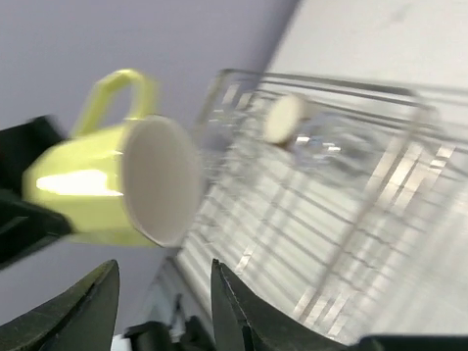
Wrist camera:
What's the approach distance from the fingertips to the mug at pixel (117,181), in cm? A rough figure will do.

7 centimetres

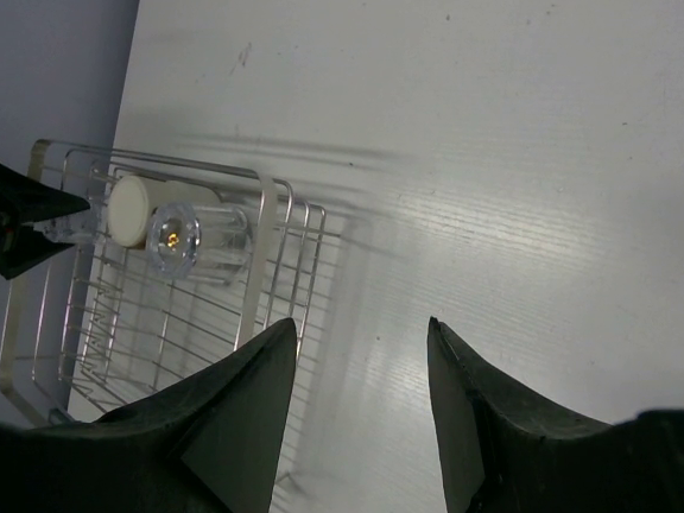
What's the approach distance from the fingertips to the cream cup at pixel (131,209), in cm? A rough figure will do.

22 centimetres

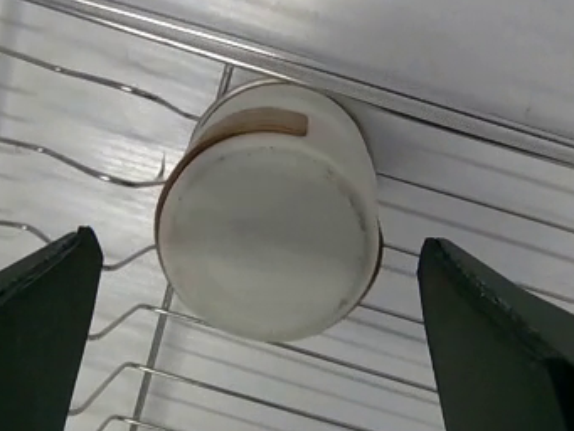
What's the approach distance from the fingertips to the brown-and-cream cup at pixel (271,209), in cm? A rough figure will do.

3 centimetres

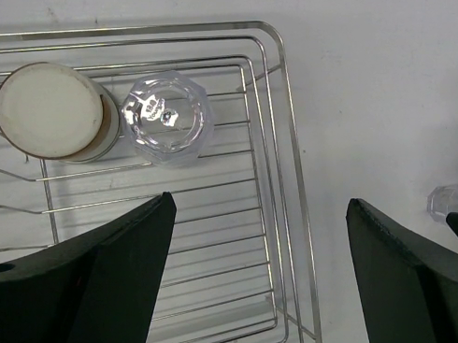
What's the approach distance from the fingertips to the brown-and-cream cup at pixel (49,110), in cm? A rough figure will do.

10 centimetres

